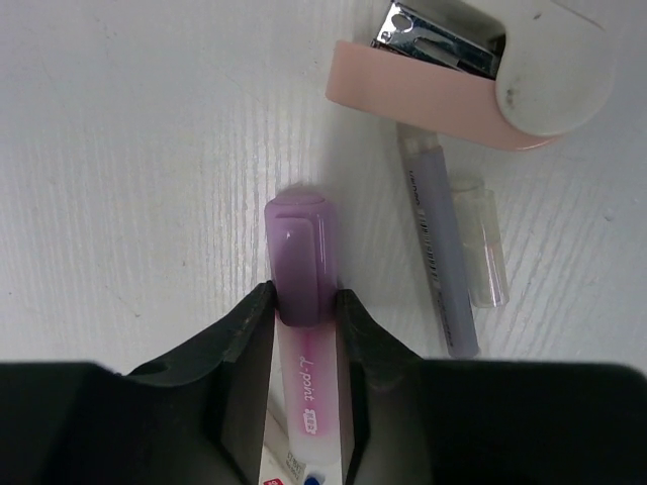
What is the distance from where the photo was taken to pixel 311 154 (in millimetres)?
131

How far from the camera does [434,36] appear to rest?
0.095 m

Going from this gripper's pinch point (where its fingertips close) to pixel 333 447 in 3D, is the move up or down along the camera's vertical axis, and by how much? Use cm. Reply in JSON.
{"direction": "down", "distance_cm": 6.9}

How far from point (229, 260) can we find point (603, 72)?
12.4cm

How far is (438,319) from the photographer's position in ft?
0.481

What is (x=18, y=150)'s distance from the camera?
14.6 centimetres

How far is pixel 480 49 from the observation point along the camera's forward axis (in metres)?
0.095

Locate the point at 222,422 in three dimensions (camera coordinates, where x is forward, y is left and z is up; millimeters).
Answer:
(69, 17, -31)

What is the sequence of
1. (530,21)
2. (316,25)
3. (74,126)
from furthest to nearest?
(74,126) > (316,25) > (530,21)

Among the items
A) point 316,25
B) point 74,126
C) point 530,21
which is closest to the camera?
point 530,21

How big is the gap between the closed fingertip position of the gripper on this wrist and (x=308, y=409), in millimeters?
48

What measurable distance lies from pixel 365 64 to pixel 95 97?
96 millimetres

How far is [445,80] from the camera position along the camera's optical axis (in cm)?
9.6

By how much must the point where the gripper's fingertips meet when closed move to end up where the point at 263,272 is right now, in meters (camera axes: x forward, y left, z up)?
(0.001, 0.016, 0.008)

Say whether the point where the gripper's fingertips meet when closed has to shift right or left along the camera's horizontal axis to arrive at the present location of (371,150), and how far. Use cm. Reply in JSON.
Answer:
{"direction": "right", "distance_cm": 2.2}

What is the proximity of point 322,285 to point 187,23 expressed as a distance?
0.093 metres

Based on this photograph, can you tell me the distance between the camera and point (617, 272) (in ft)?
0.427

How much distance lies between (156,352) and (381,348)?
0.410ft

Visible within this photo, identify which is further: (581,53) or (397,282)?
(397,282)

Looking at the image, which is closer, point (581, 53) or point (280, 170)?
point (581, 53)

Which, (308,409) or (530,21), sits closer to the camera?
(530,21)

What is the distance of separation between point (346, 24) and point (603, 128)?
8.1cm

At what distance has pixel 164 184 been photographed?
0.468 feet

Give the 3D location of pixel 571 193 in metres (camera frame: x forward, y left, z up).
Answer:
(0.123, -0.079, 0.017)

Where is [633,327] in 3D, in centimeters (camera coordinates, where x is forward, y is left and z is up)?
(13.7, -11.0, -2.8)

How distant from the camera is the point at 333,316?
0.466 ft

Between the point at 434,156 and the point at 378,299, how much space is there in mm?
56
